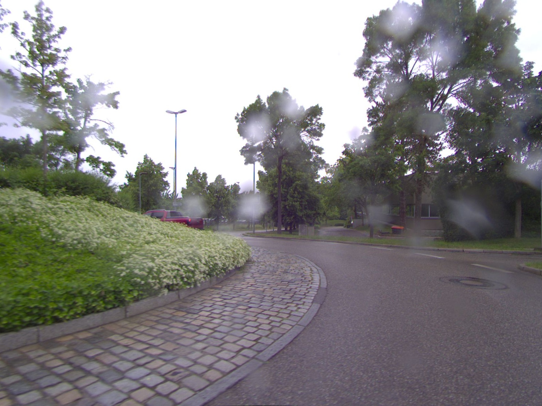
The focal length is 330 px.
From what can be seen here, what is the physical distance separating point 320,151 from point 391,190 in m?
5.79

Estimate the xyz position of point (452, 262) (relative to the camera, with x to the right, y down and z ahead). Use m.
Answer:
(5.15, 1.62, 9.57)

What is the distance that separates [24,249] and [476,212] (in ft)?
83.5

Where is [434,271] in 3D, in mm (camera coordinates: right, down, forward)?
(3831, 1541, 7931)

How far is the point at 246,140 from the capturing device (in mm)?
24329

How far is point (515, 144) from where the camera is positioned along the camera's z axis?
20983 millimetres

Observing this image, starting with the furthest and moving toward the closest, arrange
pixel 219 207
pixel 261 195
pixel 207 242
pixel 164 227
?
pixel 219 207 → pixel 261 195 → pixel 164 227 → pixel 207 242

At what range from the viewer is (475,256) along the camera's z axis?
11.1 metres

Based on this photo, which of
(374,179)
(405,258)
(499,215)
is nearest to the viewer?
(405,258)

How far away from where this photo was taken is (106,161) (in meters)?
14.6

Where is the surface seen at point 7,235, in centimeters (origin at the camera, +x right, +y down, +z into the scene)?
(-396, 47, 491)

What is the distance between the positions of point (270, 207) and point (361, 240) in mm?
17350

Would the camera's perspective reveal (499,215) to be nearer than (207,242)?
No

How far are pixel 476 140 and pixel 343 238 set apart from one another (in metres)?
10.9

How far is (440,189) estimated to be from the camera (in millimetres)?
23858

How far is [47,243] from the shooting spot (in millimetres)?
5229

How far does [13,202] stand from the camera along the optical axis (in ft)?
20.9

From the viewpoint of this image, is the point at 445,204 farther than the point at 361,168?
No

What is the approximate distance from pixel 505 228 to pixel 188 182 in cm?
3705

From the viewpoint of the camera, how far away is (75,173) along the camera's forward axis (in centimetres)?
1048

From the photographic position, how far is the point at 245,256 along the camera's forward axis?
8.63m

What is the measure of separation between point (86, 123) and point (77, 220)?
8290mm

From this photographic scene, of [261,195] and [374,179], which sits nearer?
[374,179]
